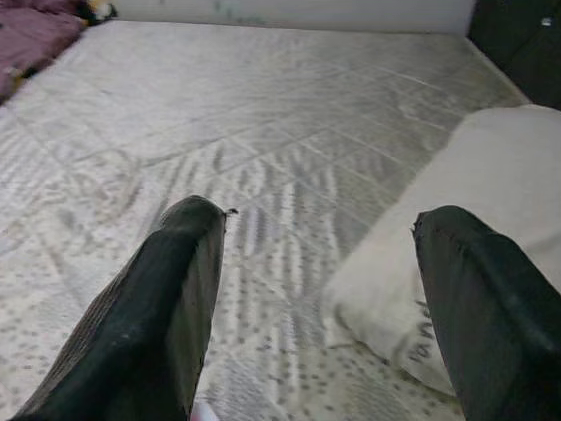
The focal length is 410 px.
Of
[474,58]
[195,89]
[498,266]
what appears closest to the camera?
[498,266]

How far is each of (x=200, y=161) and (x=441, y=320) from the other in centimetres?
68.4

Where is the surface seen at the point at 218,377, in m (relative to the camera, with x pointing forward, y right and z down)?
(0.438, -0.066, 0.179)

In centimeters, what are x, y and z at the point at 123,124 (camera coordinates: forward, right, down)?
(83.3, -32.3, -17.7)

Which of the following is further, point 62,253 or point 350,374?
point 62,253

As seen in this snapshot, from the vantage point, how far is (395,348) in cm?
40.2

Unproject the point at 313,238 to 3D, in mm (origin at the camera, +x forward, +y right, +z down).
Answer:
(597, 49, 41)

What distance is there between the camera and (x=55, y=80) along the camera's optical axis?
3.225 ft

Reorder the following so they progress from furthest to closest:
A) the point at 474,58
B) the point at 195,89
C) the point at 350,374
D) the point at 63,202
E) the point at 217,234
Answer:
the point at 474,58 > the point at 195,89 > the point at 63,202 > the point at 350,374 > the point at 217,234

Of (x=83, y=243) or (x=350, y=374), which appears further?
(x=83, y=243)

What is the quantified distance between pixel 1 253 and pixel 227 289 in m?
0.323

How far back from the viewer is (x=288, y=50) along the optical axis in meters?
1.169

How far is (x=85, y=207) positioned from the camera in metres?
0.639

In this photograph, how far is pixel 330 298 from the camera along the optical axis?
17.90 inches

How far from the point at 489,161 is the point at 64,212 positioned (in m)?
0.618

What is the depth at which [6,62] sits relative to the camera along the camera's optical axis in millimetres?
990

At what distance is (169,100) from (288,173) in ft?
1.240

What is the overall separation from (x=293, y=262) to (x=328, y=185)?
0.189 metres

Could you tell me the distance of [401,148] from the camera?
0.791 meters

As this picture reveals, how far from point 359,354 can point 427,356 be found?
0.321 ft

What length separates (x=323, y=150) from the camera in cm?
77.6

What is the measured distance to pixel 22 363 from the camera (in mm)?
449

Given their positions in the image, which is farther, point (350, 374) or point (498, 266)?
point (350, 374)
